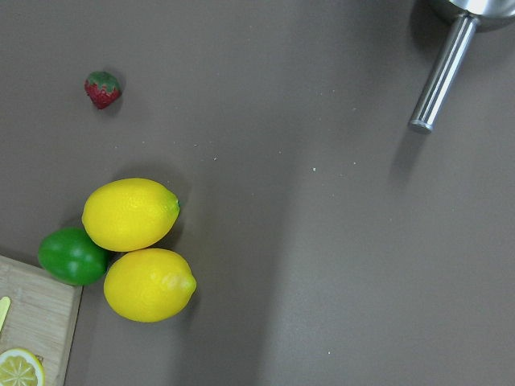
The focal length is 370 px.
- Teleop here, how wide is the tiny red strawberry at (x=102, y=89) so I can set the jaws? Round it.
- 3 centimeters
